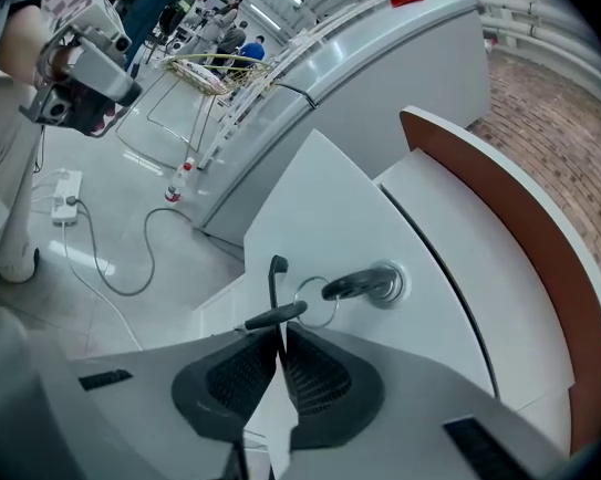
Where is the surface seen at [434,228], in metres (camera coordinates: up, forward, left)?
(0.013, 0.159, -0.146)

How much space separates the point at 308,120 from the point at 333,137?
10.8 centimetres

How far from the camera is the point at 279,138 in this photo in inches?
18.30

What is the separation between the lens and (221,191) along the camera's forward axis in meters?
0.564

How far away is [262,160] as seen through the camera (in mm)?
507

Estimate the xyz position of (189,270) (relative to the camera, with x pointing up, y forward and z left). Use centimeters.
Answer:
(-11.9, 55.8, 42.5)

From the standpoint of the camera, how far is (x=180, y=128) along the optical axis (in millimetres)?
957

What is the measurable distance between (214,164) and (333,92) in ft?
2.310

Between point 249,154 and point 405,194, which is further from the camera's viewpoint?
point 249,154

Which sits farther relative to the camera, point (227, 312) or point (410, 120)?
point (227, 312)

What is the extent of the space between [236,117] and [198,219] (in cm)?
61.5

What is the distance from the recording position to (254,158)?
0.492m

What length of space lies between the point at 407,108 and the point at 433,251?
0.574ft

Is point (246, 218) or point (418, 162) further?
point (246, 218)

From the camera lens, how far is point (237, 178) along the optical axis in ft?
1.754

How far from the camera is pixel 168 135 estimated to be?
819 millimetres

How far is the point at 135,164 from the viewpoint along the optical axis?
53.9 centimetres
